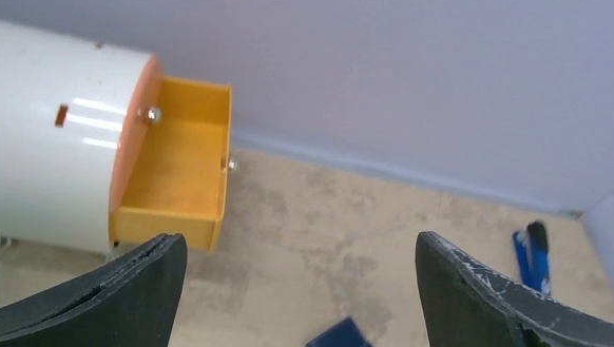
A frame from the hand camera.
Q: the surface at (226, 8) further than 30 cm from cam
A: Yes.
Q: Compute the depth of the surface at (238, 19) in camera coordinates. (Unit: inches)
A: 25.3 in.
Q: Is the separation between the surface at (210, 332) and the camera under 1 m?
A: Yes.
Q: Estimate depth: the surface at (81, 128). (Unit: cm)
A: 43.7 cm.
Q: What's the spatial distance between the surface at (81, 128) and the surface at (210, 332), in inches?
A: 12.0 in.
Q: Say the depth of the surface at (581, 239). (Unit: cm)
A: 93.0 cm.
